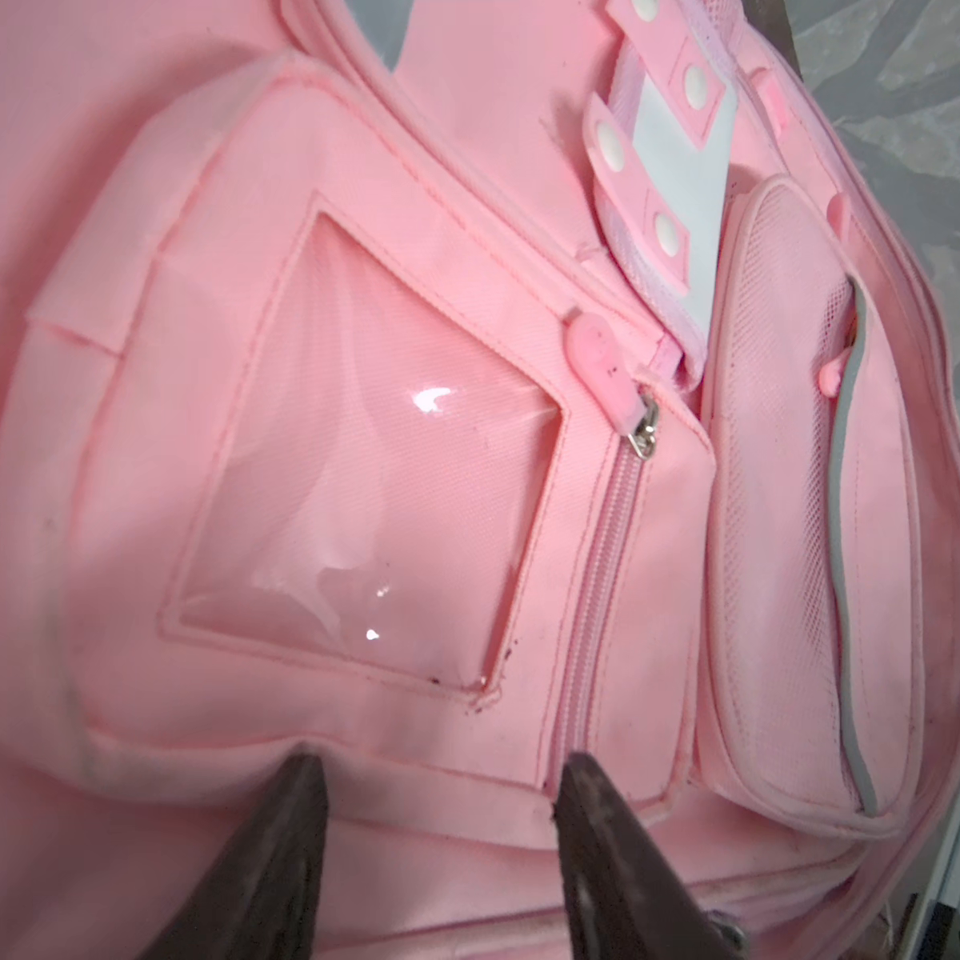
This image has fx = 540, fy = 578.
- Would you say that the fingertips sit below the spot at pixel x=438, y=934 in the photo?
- no
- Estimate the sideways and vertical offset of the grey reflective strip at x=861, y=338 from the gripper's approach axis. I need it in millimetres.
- 171 millimetres right / 37 millimetres up
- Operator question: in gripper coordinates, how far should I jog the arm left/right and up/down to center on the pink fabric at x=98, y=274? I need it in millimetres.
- 46 millimetres left / 78 millimetres up
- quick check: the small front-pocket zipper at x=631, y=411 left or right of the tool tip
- right
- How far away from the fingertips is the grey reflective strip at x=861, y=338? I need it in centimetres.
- approx. 23.5 centimetres
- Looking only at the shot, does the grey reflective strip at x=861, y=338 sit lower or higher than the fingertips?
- higher
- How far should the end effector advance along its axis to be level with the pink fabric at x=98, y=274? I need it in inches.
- approx. 0.6 inches
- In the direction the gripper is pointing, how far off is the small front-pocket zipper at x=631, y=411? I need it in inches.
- approx. 2.8 inches
